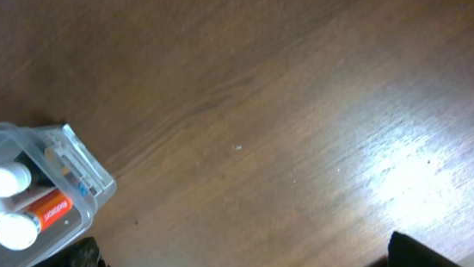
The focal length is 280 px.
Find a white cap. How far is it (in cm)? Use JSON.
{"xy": [9, 176], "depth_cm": 25.3}
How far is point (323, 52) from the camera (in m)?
0.33
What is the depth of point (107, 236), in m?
0.40
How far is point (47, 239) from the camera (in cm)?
35.6
